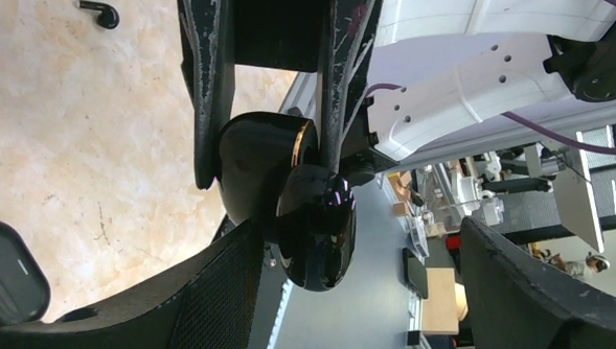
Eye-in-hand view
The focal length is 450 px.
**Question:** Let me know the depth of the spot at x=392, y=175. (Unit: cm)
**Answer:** 97.2 centimetres

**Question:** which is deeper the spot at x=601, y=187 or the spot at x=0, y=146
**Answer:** The spot at x=601, y=187

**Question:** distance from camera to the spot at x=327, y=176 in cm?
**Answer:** 13.1 centimetres

